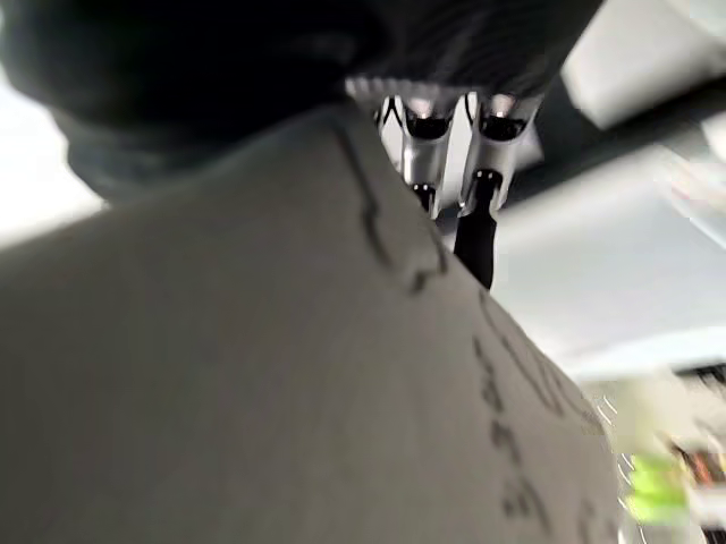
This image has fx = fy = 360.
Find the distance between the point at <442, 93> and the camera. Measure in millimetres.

70 millimetres

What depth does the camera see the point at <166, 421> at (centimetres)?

4.0 centimetres

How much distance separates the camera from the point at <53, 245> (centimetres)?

4.1 centimetres

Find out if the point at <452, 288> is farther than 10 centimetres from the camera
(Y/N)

N

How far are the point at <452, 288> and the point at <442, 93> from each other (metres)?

0.039 metres

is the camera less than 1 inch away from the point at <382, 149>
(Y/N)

N

